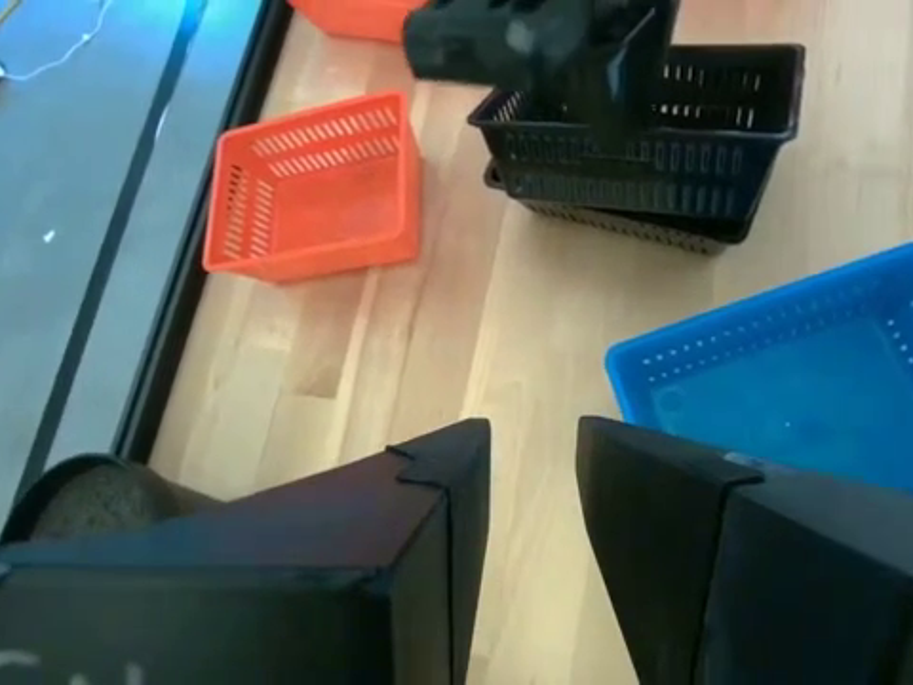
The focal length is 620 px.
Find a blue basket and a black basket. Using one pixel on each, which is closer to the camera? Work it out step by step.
Blue basket: pixel (837, 377), depth ≈ 33.7 cm
Black basket: pixel (689, 168), depth ≈ 29.6 cm
Comparison: 29.6 < 33.7
Closer: black basket
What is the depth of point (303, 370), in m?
0.45
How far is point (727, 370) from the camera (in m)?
0.36
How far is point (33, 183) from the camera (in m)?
2.19
